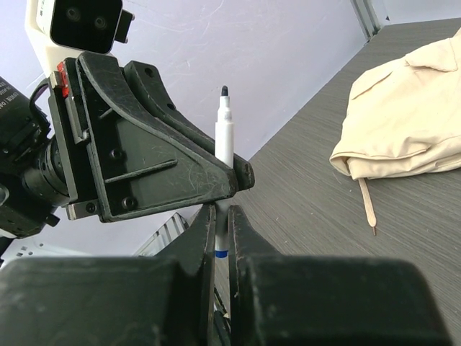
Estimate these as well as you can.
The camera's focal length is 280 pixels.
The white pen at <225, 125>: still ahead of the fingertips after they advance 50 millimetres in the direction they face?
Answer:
No
